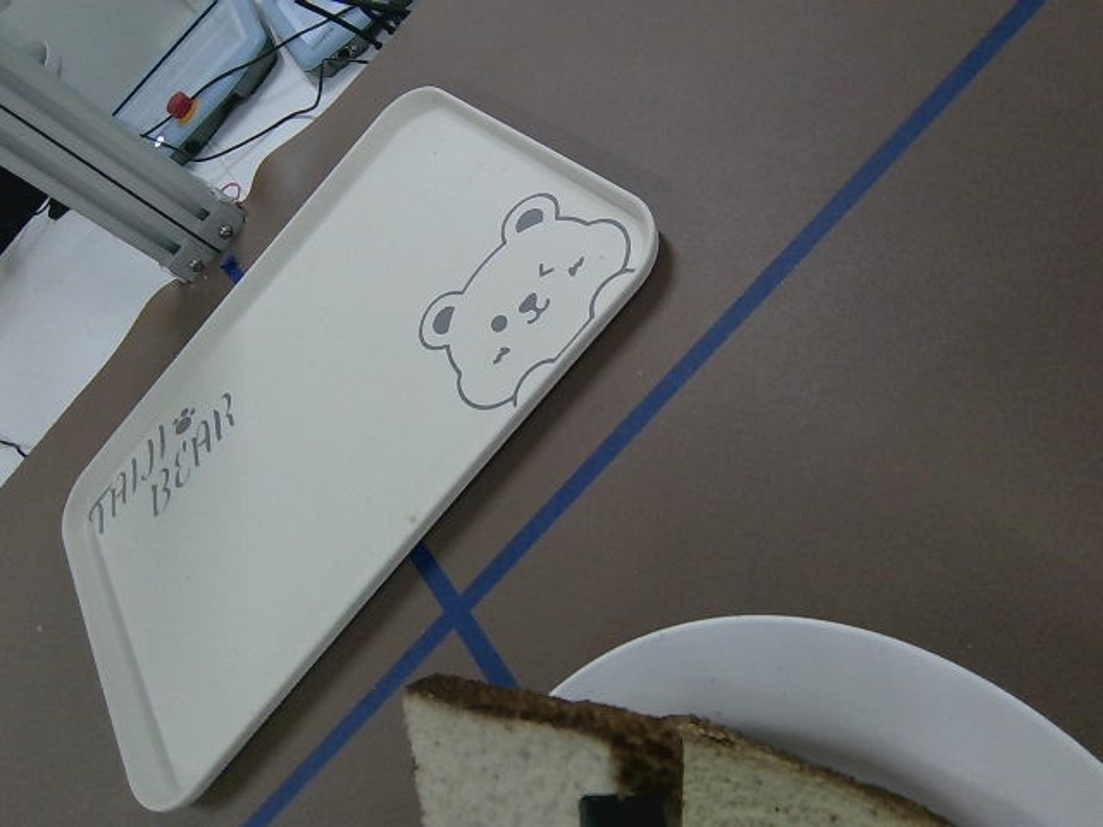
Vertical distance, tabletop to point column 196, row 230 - 24 mm
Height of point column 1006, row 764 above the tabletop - 36 mm
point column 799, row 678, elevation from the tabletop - 35 mm
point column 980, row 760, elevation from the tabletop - 34 mm
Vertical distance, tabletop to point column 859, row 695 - 34 mm
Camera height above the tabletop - 283 mm
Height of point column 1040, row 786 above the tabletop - 36 mm
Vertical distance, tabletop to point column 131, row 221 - 61 mm
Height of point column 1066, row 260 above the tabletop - 0 mm
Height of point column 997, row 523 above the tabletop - 0 mm
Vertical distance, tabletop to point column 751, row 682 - 34 mm
